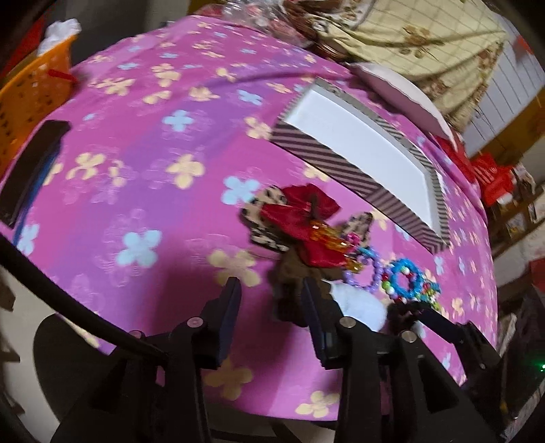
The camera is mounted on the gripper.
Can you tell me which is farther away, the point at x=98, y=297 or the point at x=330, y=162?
point at x=330, y=162

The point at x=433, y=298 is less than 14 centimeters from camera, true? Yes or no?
No.

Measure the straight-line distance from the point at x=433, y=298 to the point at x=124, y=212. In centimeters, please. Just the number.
38.9

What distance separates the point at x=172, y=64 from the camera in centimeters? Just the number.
27.2

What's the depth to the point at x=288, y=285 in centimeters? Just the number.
15.2

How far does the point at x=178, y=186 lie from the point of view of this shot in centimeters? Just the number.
18.4

